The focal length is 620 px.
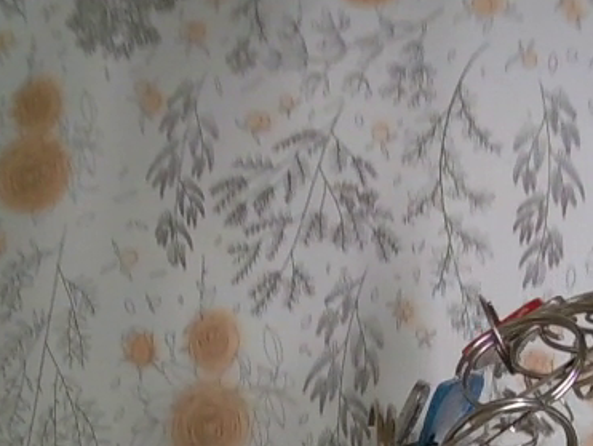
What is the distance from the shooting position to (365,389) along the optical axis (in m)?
0.297

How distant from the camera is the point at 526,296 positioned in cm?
29.5

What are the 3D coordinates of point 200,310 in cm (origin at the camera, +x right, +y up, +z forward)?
(-4.9, -4.6, 32.5)

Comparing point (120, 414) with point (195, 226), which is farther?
point (195, 226)

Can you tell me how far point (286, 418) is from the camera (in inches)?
11.83

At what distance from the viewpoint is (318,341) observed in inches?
12.15

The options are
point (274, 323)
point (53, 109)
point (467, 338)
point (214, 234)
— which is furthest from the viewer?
point (53, 109)

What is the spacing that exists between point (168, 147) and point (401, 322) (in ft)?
0.524

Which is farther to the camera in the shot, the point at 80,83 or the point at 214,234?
the point at 80,83

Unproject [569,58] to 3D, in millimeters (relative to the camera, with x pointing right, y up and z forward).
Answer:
(146, 88, 327)

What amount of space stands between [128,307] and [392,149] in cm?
16.1

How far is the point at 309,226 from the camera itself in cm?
32.7

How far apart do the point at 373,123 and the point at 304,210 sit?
0.195ft

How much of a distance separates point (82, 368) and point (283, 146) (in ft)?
0.512

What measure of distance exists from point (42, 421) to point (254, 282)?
12.9 centimetres

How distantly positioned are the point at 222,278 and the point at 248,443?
0.277ft

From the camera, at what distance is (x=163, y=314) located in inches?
12.93

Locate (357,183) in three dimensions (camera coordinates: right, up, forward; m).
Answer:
(0.032, 0.021, 0.329)

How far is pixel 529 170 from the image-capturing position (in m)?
0.313

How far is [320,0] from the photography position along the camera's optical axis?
0.366 m

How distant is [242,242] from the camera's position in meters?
0.332

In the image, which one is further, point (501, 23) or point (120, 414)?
point (501, 23)

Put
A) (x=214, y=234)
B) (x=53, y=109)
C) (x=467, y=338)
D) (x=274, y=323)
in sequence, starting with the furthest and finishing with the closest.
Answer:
(x=53, y=109) → (x=214, y=234) → (x=274, y=323) → (x=467, y=338)
